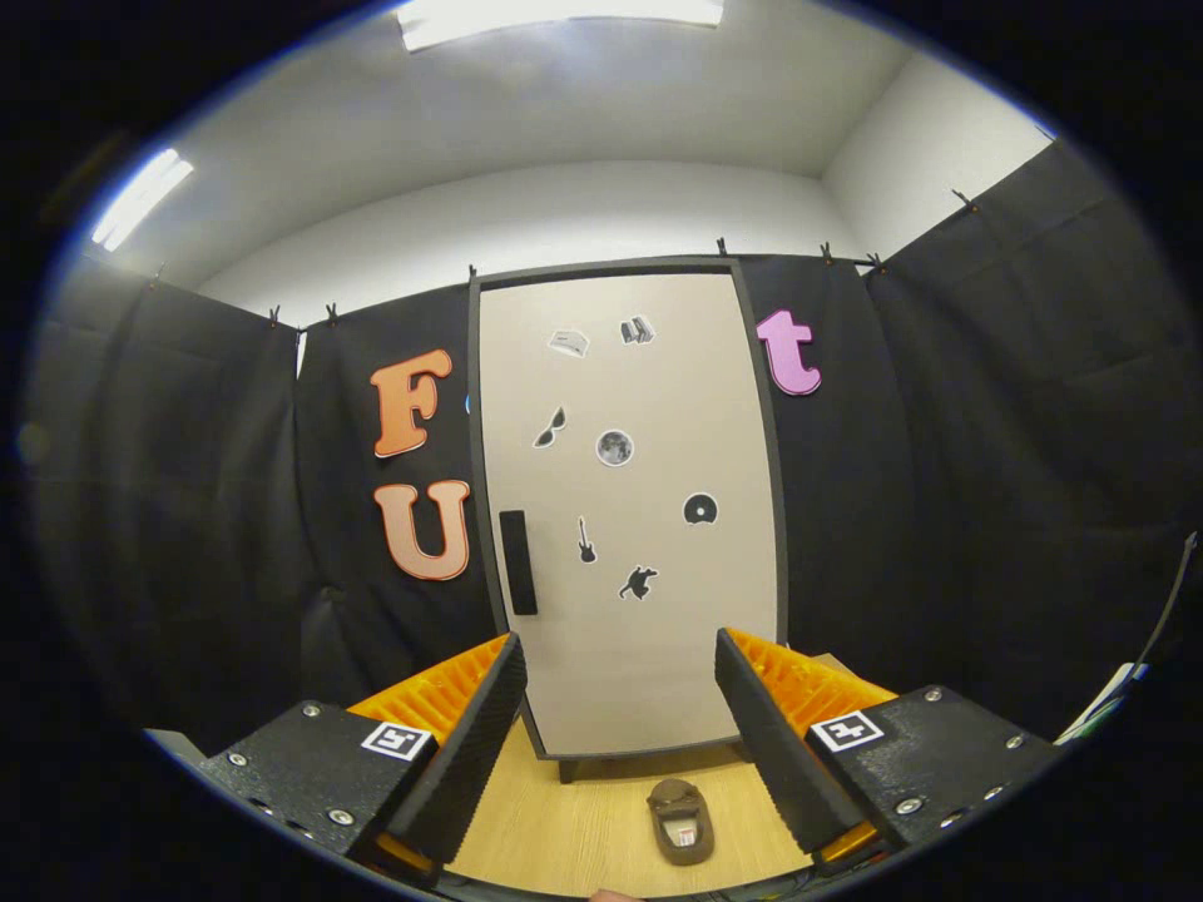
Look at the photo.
To move the tall beige shoe cabinet seen at (633, 514) onto the spot where the black vertical handle seen at (516, 561) is, which way and how far in camera left/right, up/down and forward/back?
1. left: 133 millimeters, then up: 61 millimeters, then back: 26 millimeters
2. right: 133 millimeters, then up: 61 millimeters, then back: 26 millimeters
3. right: 133 millimeters, then down: 61 millimeters, then back: 26 millimeters
4. left: 133 millimeters, then down: 61 millimeters, then back: 26 millimeters

4.

Hey, can you tell me if the tall beige shoe cabinet seen at (633, 514) is wider than 220 millimeters?
1. No
2. Yes

2.

